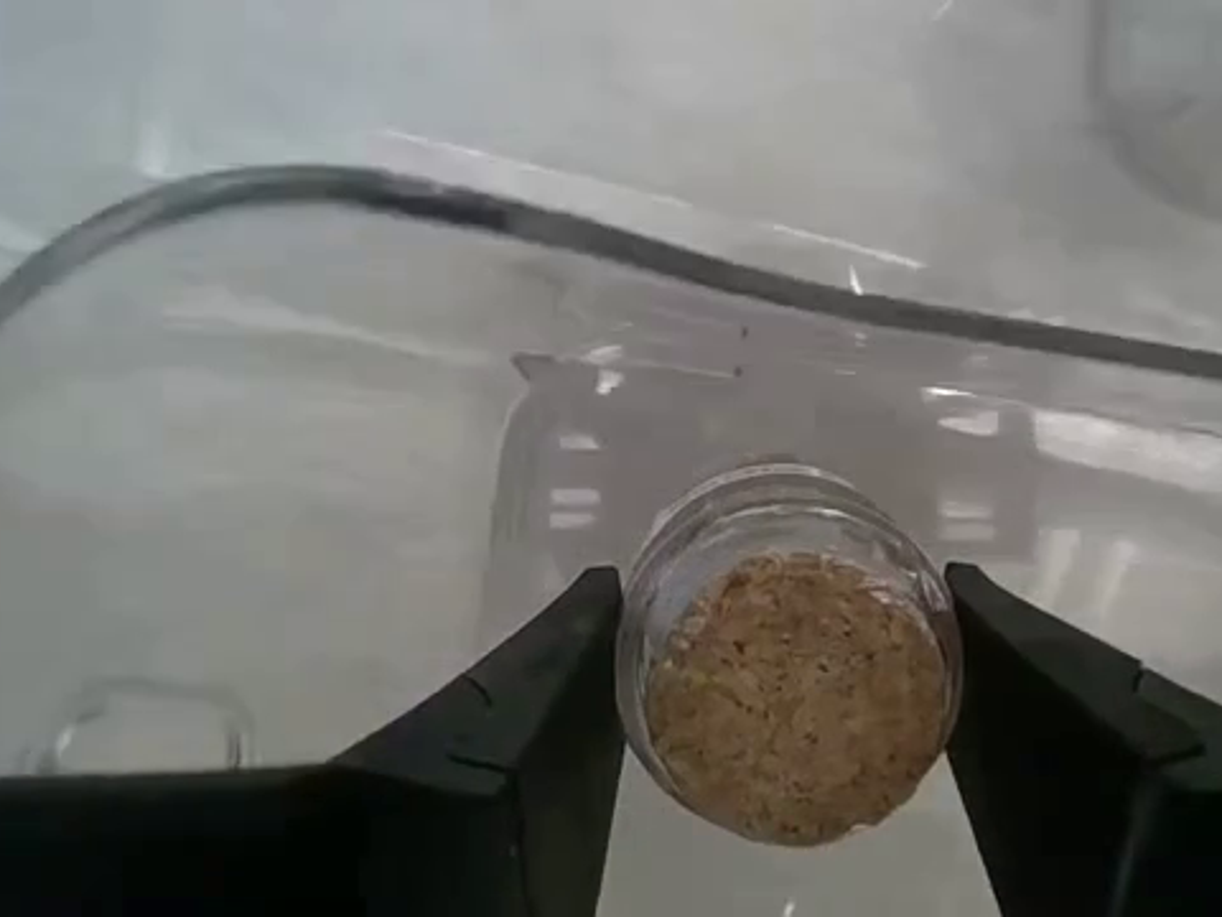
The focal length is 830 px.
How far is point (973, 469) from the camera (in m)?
0.162
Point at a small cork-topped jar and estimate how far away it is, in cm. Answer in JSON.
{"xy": [790, 625], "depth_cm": 9.2}
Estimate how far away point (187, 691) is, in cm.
17.7
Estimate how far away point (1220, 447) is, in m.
0.159
